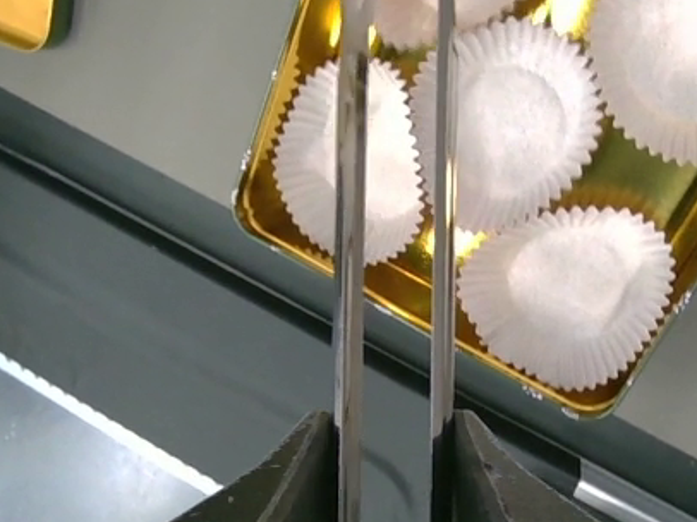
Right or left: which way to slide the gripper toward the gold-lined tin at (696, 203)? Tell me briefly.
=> Going by the photo, right.
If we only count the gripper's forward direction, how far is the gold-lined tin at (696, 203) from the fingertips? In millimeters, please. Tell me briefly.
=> Roughly 117 mm ahead of the tips.
